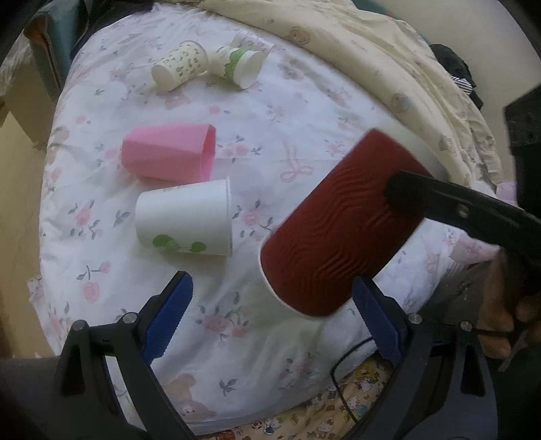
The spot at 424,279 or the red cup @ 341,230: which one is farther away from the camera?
spot at 424,279

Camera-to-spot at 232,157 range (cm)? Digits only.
24.9

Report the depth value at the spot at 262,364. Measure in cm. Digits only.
17.0

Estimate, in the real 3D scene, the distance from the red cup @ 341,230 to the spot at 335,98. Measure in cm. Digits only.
35.5

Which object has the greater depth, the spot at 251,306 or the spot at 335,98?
spot at 335,98

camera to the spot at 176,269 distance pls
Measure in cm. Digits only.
18.4

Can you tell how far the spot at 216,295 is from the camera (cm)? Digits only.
19.0

